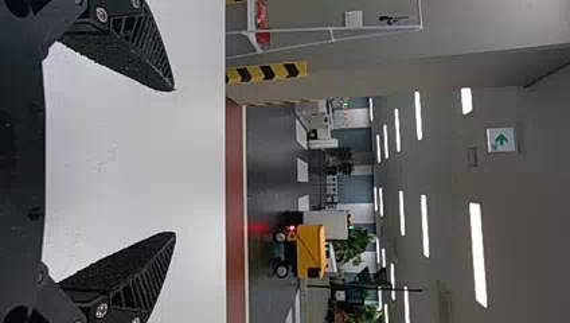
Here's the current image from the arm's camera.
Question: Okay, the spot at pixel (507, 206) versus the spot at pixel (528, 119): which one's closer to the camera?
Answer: spot at pixel (528, 119)

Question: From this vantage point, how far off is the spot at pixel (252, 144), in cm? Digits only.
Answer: 354

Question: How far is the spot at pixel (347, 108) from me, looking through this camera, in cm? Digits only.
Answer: 1284

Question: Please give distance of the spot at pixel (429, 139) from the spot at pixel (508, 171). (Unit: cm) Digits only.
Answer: 281

